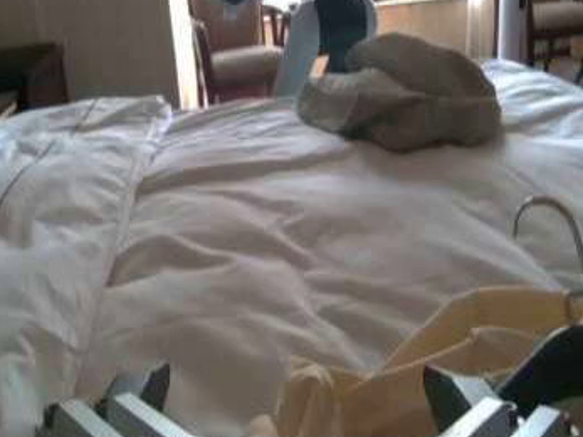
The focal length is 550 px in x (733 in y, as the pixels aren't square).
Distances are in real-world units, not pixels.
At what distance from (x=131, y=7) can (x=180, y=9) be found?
16.53 inches

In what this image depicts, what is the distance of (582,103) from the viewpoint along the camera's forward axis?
116.0 centimetres

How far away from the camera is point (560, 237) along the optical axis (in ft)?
2.316

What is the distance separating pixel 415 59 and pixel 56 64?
2201mm

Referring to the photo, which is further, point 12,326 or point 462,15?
point 462,15

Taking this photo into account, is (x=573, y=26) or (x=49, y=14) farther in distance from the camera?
(x=573, y=26)

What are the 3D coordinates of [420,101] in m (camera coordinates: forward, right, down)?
(1.082, 0.254, -0.174)

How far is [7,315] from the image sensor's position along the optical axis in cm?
55.9

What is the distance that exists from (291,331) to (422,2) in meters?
4.106

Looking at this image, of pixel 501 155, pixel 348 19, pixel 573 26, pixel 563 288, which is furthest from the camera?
pixel 573 26

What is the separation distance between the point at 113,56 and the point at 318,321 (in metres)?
2.784

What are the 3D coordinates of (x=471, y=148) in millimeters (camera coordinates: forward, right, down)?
(1039, 338, -100)

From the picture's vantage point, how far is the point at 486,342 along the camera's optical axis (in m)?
0.518

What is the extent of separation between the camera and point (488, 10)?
4335 mm

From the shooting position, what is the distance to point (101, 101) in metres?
1.420

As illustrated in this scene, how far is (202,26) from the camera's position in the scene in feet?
10.684

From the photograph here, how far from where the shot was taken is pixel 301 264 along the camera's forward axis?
73.0cm

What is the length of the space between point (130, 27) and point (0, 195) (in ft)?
7.955

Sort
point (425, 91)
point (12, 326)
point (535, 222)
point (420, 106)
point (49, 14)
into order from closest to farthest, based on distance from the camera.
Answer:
point (12, 326)
point (535, 222)
point (420, 106)
point (425, 91)
point (49, 14)

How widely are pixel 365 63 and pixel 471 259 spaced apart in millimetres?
767

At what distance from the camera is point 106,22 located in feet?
9.951

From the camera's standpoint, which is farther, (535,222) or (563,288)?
(535,222)

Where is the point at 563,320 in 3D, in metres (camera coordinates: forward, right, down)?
(0.546, 0.266, 0.074)
